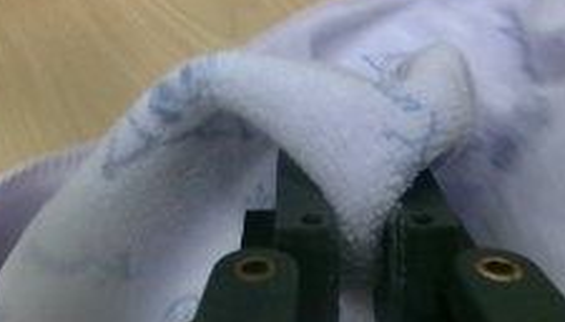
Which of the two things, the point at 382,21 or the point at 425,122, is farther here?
the point at 382,21

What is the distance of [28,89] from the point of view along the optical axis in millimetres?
282

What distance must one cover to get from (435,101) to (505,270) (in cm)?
4.2

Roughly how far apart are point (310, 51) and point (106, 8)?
137mm

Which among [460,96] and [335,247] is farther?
[460,96]

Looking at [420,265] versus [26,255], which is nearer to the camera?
[420,265]

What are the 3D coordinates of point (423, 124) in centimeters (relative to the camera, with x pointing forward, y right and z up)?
(9.8, 2.6, 0.7)

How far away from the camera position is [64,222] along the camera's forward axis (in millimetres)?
138

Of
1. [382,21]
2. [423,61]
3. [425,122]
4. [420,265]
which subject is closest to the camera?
[420,265]

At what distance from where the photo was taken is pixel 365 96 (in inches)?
4.09

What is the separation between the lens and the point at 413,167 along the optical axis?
9.3cm

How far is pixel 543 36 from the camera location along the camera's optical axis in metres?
0.20

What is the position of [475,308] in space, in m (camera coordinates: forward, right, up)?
(0.064, 0.023, -0.017)

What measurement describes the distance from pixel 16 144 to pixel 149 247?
149 millimetres

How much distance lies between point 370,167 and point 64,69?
237 mm

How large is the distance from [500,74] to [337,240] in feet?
0.49

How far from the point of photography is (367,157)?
0.09 meters

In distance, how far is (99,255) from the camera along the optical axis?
141 mm

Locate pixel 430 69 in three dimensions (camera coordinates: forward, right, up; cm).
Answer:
(12.0, 3.3, 2.0)

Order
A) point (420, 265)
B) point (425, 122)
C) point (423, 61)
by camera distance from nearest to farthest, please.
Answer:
point (420, 265) < point (425, 122) < point (423, 61)

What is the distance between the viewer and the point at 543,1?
215mm

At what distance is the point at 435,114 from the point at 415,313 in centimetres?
4.0

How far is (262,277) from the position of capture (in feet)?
0.23
